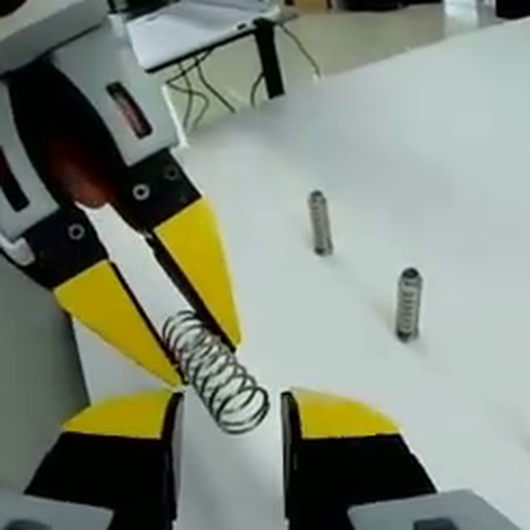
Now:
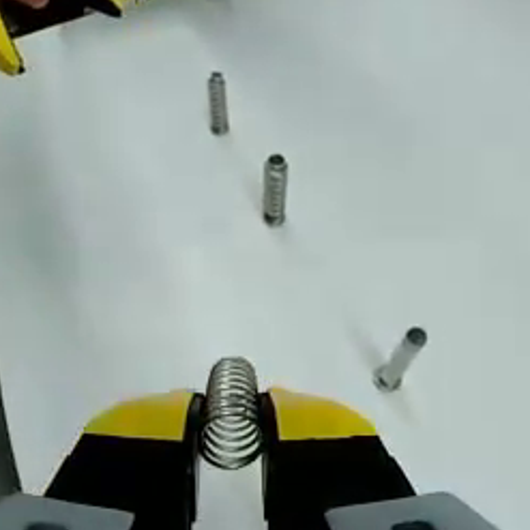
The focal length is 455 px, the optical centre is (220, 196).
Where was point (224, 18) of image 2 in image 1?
[289, 132]
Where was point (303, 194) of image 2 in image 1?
[428, 301]
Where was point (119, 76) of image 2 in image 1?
hidden
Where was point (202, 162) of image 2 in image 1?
[317, 287]
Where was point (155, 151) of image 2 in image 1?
[261, 282]
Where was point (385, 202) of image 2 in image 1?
[508, 291]
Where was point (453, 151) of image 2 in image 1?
out of view
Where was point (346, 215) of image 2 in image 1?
[476, 314]
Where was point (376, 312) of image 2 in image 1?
out of view
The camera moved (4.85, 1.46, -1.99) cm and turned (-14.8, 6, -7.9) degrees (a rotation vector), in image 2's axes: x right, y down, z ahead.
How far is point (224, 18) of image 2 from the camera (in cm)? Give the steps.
In image 1: (289, 132)
Lens distortion: too large to triangulate
Estimated depth ≈ 58.9 cm
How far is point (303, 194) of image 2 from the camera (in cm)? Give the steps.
In image 1: (428, 301)
Lens distortion: too large to triangulate
Estimated depth ≈ 34.9 cm
